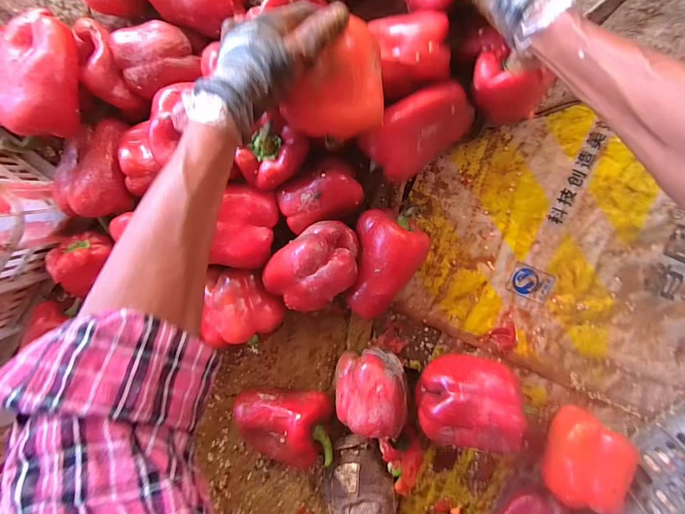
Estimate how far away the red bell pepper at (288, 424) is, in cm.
45.8
